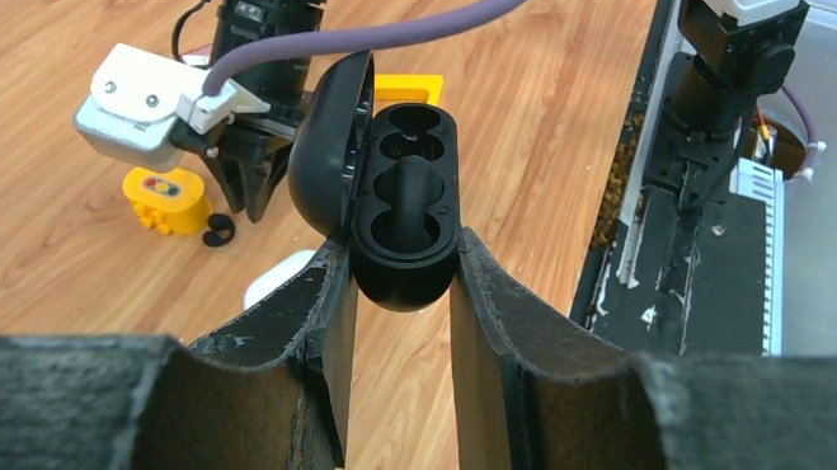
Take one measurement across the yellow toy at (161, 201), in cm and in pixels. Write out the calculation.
Actual size ≈ 5.7 cm
Opposite edges: (128, 200), (209, 203)
Size in the image = √((209 − 128)² + (203 − 200)²) = 81 px
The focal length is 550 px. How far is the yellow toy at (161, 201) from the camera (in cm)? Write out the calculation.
Distance from the camera = focal length × actual size ÷ size in the image = 550 × 5.7 ÷ 81 = 38.7 cm
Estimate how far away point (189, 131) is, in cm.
23.6
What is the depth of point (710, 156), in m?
0.492
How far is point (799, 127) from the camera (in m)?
0.539
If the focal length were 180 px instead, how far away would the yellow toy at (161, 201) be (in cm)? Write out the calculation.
Distance from the camera = focal length × actual size ÷ size in the image = 180 × 5.7 ÷ 81 = 12.7 cm
